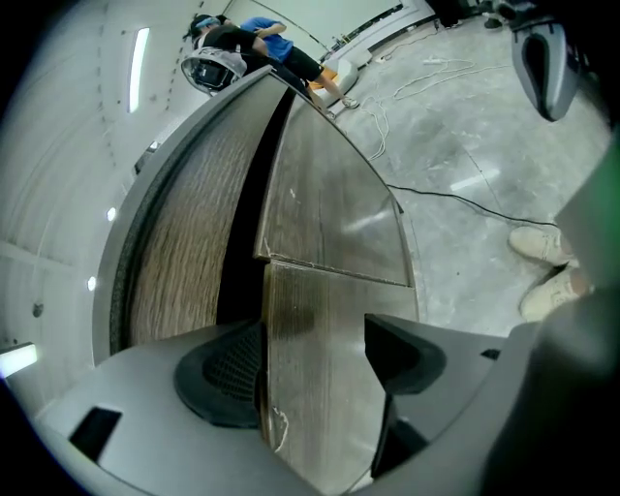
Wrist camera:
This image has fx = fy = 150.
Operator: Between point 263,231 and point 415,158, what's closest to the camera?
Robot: point 263,231
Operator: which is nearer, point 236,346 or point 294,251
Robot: point 236,346
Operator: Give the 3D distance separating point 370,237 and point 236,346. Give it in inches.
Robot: 10.9 in
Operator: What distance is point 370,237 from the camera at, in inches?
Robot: 10.9 in
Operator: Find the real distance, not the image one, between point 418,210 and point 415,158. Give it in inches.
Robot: 13.1 in
